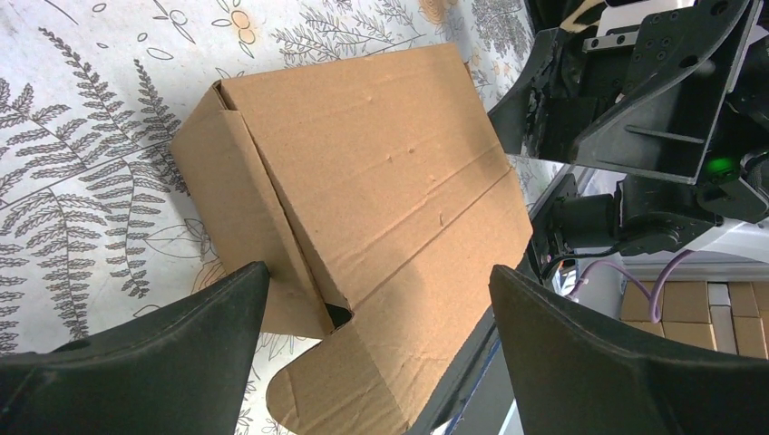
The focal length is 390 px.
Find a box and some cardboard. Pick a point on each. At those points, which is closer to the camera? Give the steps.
Box: pixel (345, 168), depth ≈ 15.6 cm
Cardboard: pixel (687, 307), depth ≈ 65.0 cm
Compare the depths: 15.6 < 65.0
Answer: box
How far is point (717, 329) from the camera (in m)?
0.62
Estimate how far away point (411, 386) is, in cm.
14.8
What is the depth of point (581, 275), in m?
0.54
